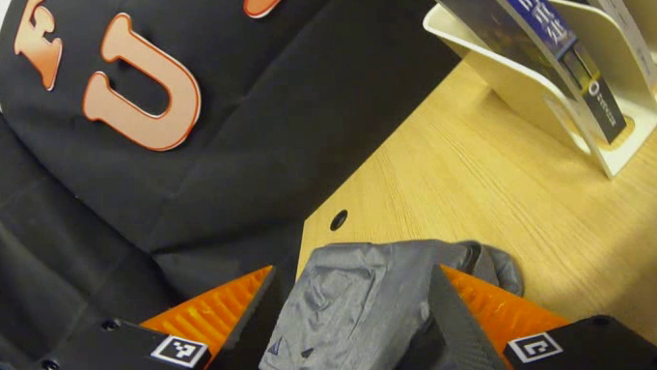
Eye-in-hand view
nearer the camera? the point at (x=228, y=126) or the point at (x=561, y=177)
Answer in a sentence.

The nearer to the camera, of the point at (x=228, y=126) and the point at (x=561, y=177), is the point at (x=561, y=177).

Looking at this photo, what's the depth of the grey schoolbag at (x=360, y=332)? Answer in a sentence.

By my estimate, the grey schoolbag at (x=360, y=332) is 12.1 inches from the camera.

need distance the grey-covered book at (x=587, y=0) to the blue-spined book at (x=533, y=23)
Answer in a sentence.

The grey-covered book at (x=587, y=0) and the blue-spined book at (x=533, y=23) are 4.3 inches apart.

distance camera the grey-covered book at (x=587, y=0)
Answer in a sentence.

The grey-covered book at (x=587, y=0) sits 6.4 inches from the camera.

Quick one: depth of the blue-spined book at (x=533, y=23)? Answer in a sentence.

The blue-spined book at (x=533, y=23) lies at roughly 6.5 inches from the camera.

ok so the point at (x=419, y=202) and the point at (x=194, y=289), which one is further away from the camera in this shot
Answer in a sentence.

As for the point at (x=419, y=202) and the point at (x=194, y=289), the farther away is the point at (x=194, y=289).

